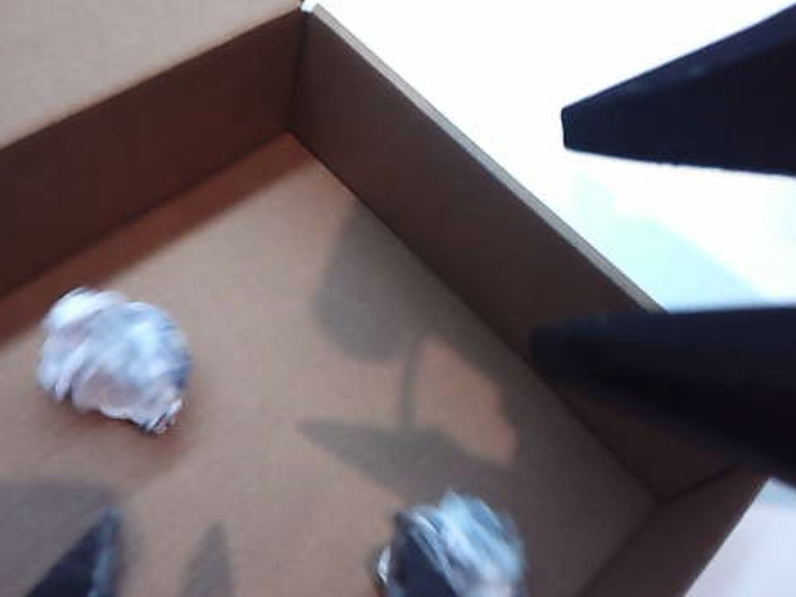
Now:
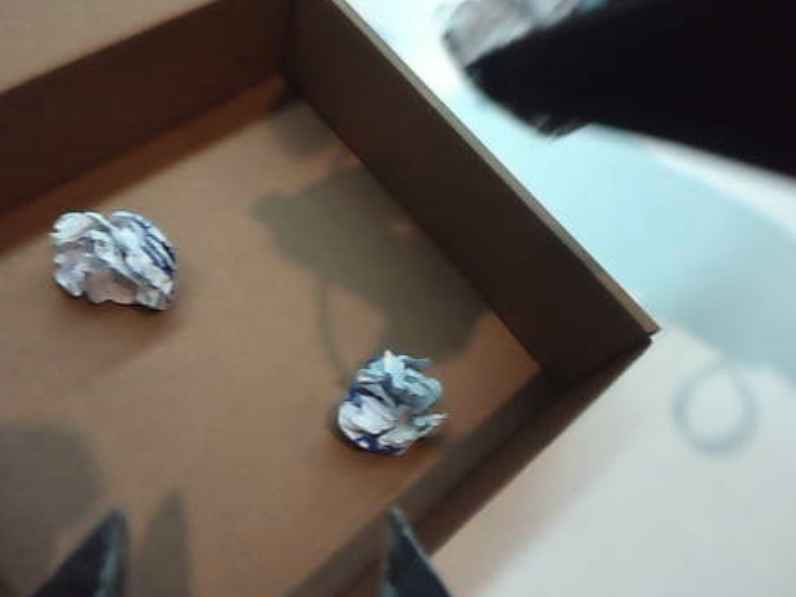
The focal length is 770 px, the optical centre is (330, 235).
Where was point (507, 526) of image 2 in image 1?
out of view
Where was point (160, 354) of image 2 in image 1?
[159, 485]
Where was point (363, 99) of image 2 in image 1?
[389, 156]
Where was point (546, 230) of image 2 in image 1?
[633, 308]
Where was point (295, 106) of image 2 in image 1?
[309, 168]
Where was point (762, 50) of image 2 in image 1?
out of view
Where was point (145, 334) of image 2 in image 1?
[143, 456]
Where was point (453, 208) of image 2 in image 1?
[507, 281]
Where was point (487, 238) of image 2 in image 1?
[552, 317]
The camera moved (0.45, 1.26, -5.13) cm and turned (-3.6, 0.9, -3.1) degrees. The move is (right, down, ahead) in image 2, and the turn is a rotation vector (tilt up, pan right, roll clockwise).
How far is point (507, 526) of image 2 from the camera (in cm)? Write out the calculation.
In image 1: out of view, so can't triangulate
Estimated depth ≈ 27.7 cm
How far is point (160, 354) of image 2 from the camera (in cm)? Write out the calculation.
In image 1: (159, 485)
Lens distortion: small
Without the rotation = (159, 485) rotated by (3.6, -0.9, 3.1) degrees = (138, 424)
Shift in y = 424 - 354 = 70 px
Pixels from centre = 424 - 235 = 189 px
Depth = (focal length * move down - pixels from centre * move ahead) / shift = (770 * 1.26 - 189 * (-5.13)) / 70 = (970.2 - (-969.57)) / 70 = 1939.77 / 70 = 27.7 cm
